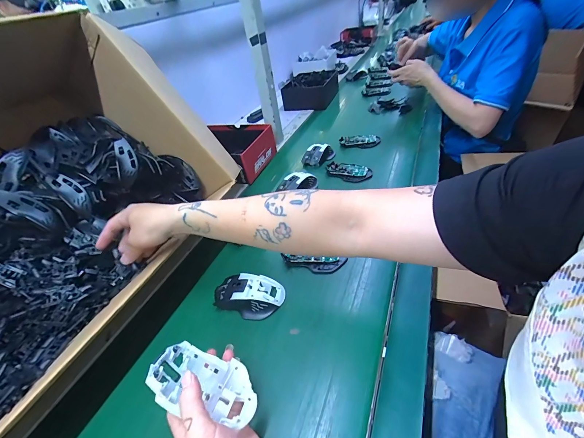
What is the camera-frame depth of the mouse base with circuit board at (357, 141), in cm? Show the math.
Edges: (339, 142), (380, 141)
True span across the view ≈ 12.2 cm
Span in the image = √((380 − 339)² + (142 − 141)²) = 41 px
Focal length ≈ 270 px
Depth = focal length × true span / span in the image = 270 × 12.2 / 41 = 80.3 cm
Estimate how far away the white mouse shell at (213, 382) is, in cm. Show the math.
Edges: (149, 367), (257, 405)
True span across the view ≈ 12.5 cm
Span in the image = √((257 − 149)² + (405 − 367)²) = 114 px
Depth = focal length × true span / span in the image = 270 × 12.5 / 114 = 29.6 cm
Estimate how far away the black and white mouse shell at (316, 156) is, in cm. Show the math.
Edges: (302, 163), (331, 146)
True span across the view ≈ 9.3 cm
Span in the image = √((331 − 302)² + (163 − 146)²) = 34 px
Depth = focal length × true span / span in the image = 270 × 9.3 / 34 = 73.9 cm
